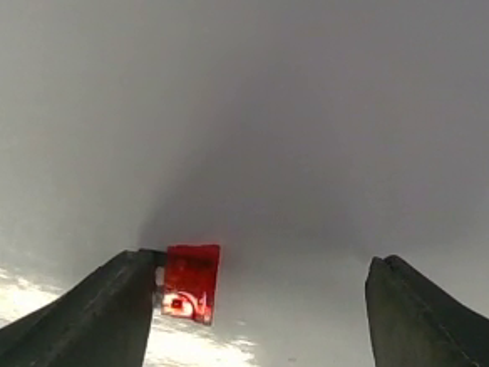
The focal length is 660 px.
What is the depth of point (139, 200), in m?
0.147
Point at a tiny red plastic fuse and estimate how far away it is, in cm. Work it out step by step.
Pixel: (191, 268)
Edges: (185, 316), (194, 245)
Apparent span = √((194 - 185)² + (316 - 245)²) = 72 px
Physical span ≈ 1.7 cm
Depth = focal length · physical span / apparent span = 660 · 1.7 / 72 = 15.6 cm
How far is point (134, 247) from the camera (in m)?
0.150
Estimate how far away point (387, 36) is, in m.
0.141
